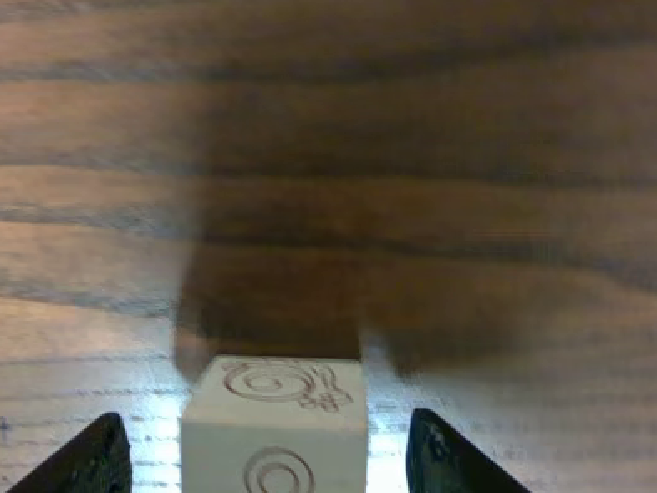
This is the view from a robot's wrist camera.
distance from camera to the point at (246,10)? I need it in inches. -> 4.1 in.
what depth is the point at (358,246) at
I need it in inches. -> 4.3 in.
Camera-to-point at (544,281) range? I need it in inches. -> 4.3 in.
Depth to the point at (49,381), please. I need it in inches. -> 4.5 in.
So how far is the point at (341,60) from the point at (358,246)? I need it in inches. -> 1.4 in.
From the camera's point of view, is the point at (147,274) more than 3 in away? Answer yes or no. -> Yes.
